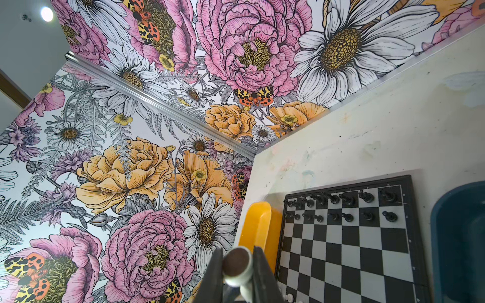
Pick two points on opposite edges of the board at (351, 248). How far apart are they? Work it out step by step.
Physical size ≈ 31.8 cm
Opposite edges: (277, 260), (420, 238)
Size in pixels = √((420 − 277)² + (260 − 238)²) = 145 px
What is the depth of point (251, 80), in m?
0.598
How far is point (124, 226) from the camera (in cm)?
68.8
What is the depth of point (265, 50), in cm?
49.6
